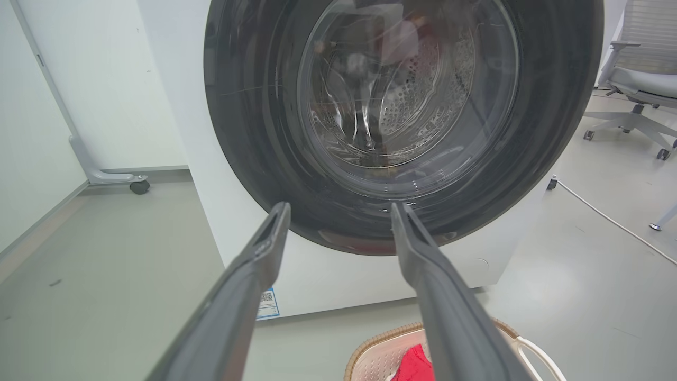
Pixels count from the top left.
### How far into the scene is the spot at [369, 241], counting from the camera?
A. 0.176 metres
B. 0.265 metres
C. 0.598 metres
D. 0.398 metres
D

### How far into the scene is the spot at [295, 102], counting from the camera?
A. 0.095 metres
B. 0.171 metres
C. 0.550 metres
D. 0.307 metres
D

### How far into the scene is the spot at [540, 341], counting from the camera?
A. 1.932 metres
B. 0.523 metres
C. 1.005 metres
B

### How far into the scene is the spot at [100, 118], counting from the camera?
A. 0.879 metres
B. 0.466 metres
A

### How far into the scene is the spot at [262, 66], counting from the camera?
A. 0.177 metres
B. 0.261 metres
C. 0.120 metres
B

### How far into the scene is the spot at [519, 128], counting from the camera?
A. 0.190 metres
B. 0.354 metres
B

